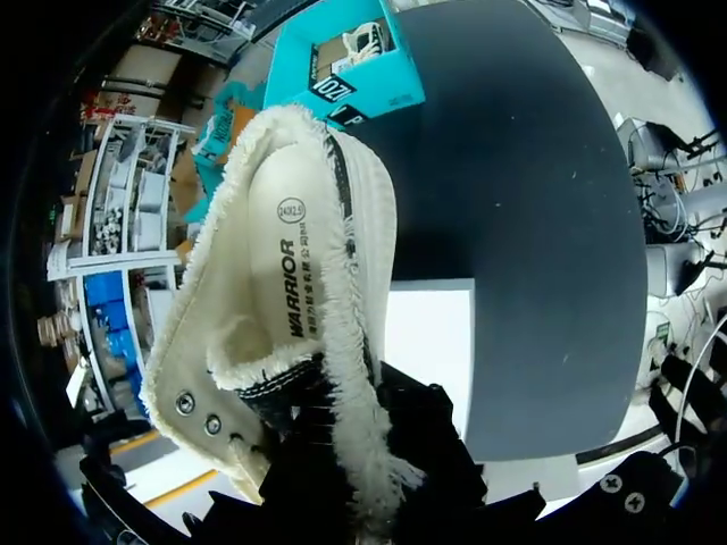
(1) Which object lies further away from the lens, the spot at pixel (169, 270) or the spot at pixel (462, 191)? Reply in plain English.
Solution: Of the pair the spot at pixel (169, 270) and the spot at pixel (462, 191), the one farther out is the spot at pixel (169, 270).
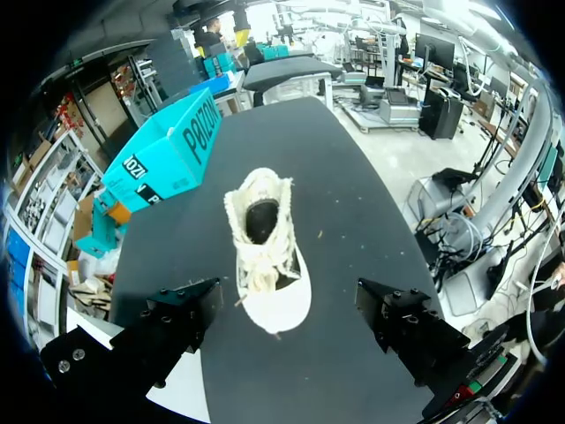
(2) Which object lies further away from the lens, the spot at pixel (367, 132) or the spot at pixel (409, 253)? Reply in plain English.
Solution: Of the pair the spot at pixel (367, 132) and the spot at pixel (409, 253), the one farther out is the spot at pixel (367, 132).
